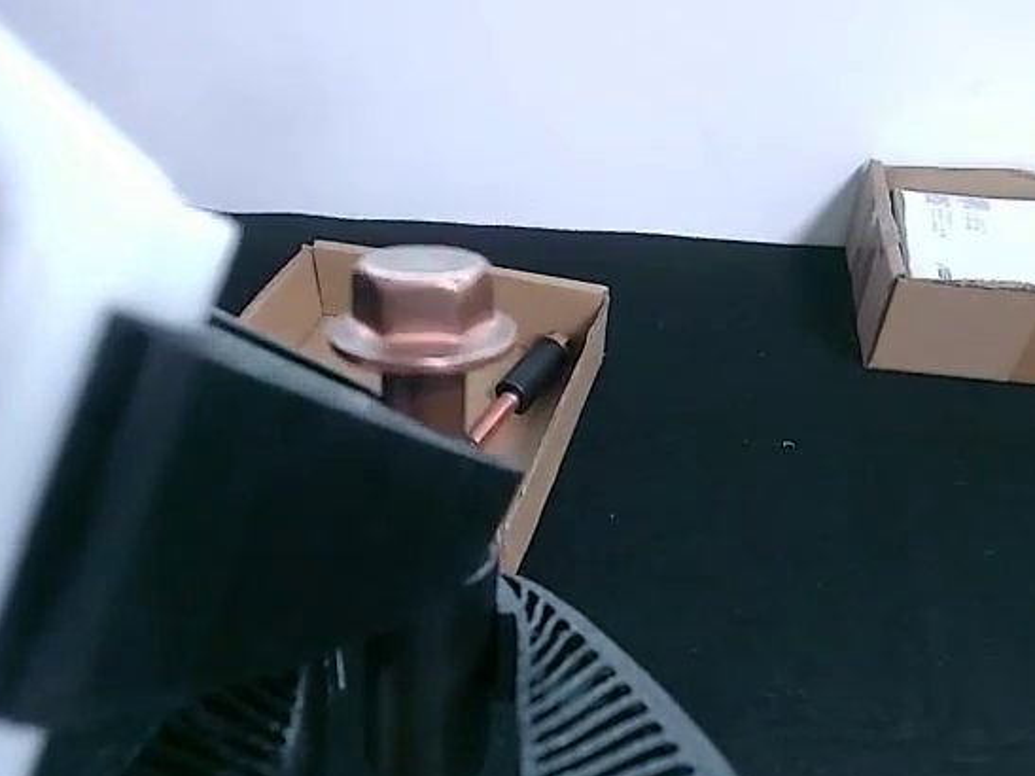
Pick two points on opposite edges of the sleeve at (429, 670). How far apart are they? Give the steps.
Real span ≈ 1.9 cm
Edges: (364, 670), (496, 670)
Span in pixels = 496 - 364 = 132 px
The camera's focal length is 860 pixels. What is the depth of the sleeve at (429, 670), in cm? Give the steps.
Distance from the camera = focal length * real span / span in pixels = 860 * 1.9 / 132 = 12.4 cm
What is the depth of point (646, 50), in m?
0.433
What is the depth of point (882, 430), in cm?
37.5
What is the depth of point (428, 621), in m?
0.114
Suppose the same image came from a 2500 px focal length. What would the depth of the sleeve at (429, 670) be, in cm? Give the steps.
Distance from the camera = focal length * real span / span in pixels = 2500 * 1.9 / 132 = 36.0 cm
